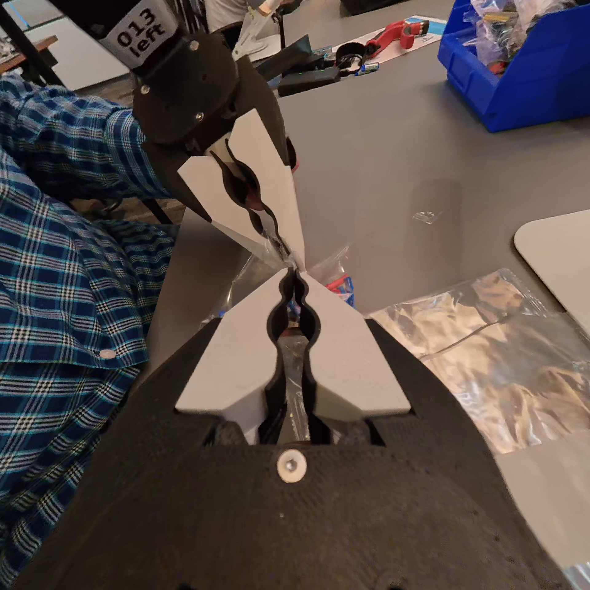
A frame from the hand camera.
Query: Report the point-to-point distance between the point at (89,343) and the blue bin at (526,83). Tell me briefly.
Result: Around 47.3 centimetres.
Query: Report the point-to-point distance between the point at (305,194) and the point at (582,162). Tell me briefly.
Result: Around 28.6 centimetres.
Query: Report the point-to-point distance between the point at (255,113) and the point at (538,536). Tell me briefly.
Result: Around 26.0 centimetres.
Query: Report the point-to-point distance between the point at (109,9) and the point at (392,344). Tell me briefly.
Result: Around 19.5 centimetres.
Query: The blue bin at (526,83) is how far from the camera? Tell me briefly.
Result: About 25.8 centimetres.
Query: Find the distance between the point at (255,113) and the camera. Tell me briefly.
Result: I'd estimate 15.0 centimetres.
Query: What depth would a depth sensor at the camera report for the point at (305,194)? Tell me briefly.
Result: About 31.7 centimetres from the camera.
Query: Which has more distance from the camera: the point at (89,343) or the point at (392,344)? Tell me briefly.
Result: The point at (89,343) lies farther out.
